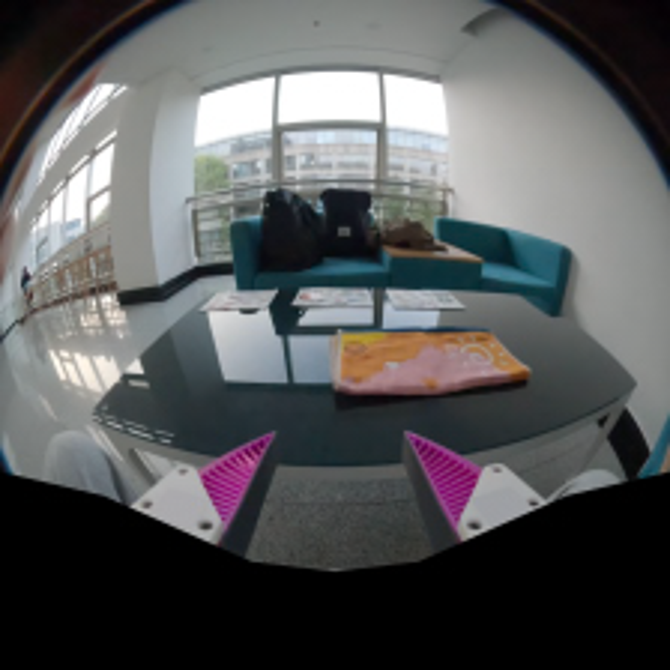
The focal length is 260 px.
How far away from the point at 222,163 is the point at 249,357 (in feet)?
11.281

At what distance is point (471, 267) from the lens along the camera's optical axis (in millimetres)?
1081

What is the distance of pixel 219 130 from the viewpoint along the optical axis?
2404 millimetres

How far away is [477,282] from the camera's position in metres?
1.110

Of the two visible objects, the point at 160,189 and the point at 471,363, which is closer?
the point at 471,363

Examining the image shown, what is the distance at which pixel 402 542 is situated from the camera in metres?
0.589

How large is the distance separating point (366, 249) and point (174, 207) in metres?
2.528

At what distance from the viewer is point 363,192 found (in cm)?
145.7

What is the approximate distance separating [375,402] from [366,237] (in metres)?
1.211

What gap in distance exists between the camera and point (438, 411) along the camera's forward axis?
0.336 metres

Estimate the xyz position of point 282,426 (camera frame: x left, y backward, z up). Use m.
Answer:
(0.069, -0.321, -0.119)

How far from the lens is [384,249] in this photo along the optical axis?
121.5 centimetres

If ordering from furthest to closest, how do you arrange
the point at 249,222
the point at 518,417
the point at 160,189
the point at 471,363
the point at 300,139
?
the point at 300,139 > the point at 160,189 > the point at 249,222 > the point at 471,363 > the point at 518,417

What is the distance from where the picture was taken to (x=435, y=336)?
51.1cm

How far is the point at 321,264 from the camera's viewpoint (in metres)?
1.282

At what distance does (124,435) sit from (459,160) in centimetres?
334.2

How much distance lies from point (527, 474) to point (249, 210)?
3648mm

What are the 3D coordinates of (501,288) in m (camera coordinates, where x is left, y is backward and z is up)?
(-0.843, -1.126, 0.232)

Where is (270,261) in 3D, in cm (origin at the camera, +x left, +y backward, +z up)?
(30.0, -115.7, 33.6)

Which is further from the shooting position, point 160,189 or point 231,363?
point 160,189

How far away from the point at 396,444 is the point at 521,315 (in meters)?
0.622

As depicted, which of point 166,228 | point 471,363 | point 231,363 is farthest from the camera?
point 166,228

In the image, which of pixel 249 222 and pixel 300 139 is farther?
pixel 300 139
